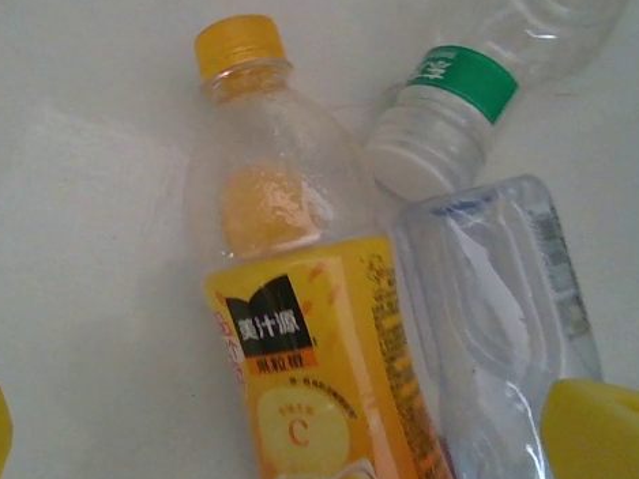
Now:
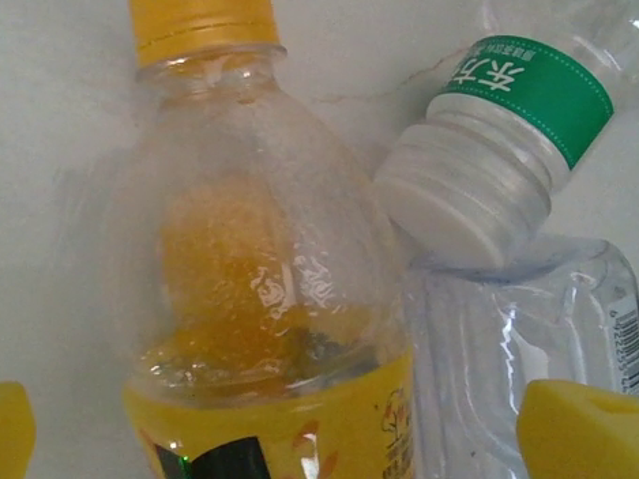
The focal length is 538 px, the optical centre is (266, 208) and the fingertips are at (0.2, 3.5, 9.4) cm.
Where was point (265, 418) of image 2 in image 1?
[291, 262]
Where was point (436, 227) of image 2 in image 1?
[406, 173]
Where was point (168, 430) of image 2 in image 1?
[233, 284]
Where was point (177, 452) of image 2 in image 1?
[240, 296]
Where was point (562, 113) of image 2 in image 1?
[480, 89]
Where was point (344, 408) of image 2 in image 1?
[340, 257]
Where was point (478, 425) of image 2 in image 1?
[457, 331]
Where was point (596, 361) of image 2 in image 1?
[523, 246]
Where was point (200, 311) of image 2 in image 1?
[248, 213]
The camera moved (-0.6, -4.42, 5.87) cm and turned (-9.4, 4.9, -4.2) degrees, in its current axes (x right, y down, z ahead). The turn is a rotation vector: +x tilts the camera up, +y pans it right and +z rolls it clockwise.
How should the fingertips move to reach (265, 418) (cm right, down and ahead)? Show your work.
In image 1: (291, 262)
Lens distortion: small
With the camera's turn undone = (291, 262) rotated by (9.4, -4.9, 4.2) degrees = (244, 174)
Shift in y = 174 - 418 = -244 px
Pixels from centre = 174 - 208 = -34 px
Depth = (focal length · move down - pixels from centre · move ahead) / shift = (538 · (-4.42) - (-34) · 5.87) / (-244) = (-2377.96 - (-199.58)) / (-244) = -2178.38 / (-244) = 8.9 cm
Right of the camera = (x - centre x) · depth / focal length = (265 - 266) · 8.9 / 538 = 0.0 cm
Down from the camera = (y - centre y) · depth / focal length = (418 - 208) · 8.9 / 538 = 3.5 cm
Offset = (right, down, depth) - fingertips = (0.0, 3.5, 8.9) - (0.2, 3.5, 9.4) = (-0.2, 0.0, -0.5) cm
Between the fingers? yes
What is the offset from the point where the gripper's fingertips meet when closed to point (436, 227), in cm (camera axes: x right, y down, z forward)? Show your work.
In image 1: (406, 173)
Lens distortion: small
With the camera's turn undone = (406, 173) rotated by (9.4, -4.9, 4.2) degrees = (366, 93)
Shift in y = 93 - 227 = -134 px
Pixels from centre = 93 - 208 = -115 px
Depth = (focal length · move down - pixels from centre · move ahead) / shift = (538 · (-4.42) - (-115) · 5.87) / (-134) = (-2377.96 - (-675.05)) / (-134) = -1702.91 / (-134) = 12.7 cm
Right of the camera = (x - centre x) · depth / focal length = (436 - 266) · 12.7 / 538 = 4.0 cm
Down from the camera = (y - centre y) · depth / focal length = (227 - 208) · 12.7 / 538 = 0.4 cm
Offset = (right, down, depth) - fingertips = (4.0, 0.4, 12.7) - (0.2, 3.5, 9.4) = (3.8, -3.1, 3.3) cm
Between the fingers? no
